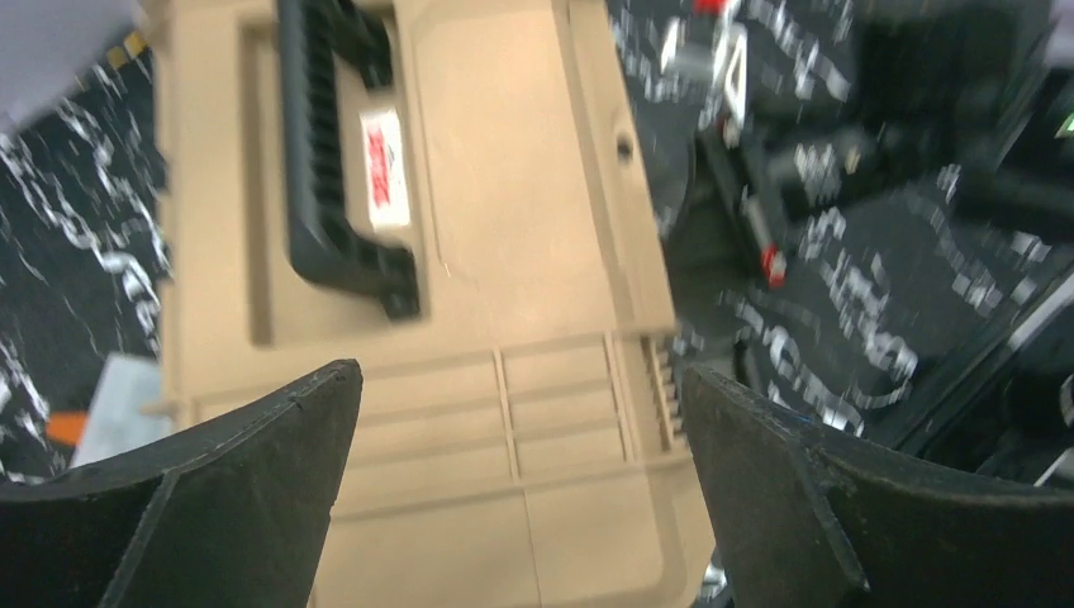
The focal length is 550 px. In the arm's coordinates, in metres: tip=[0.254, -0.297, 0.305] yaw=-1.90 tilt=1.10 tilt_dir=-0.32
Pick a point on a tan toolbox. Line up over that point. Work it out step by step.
Tan toolbox: pixel (519, 503)
Where the gripper would land: (523, 393)
Error right in the image ≈ -0.001 m
Error up in the image ≈ -0.044 m
Image right, in the arm's axes = (cos(yaw), sin(yaw)) = (cos(-1.90), sin(-1.90)) = (-0.323, -0.946)
Image up, in the arm's axes = (-sin(yaw), cos(yaw)) = (0.946, -0.323)
Move = error right * image right + error up * image up = -0.001 * (-0.323, -0.946) + (-0.044) * (0.946, -0.323) = (-0.041, 0.015) m
Target = tip + move = (0.254, -0.297) + (-0.041, 0.015) = (0.213, -0.282) m
Distance to move = sqrt((-0.041)^2 + 0.015^2) = 0.044 m
Lined up before the move (within 0.02 m)? 0.044 >= 0.02, so no
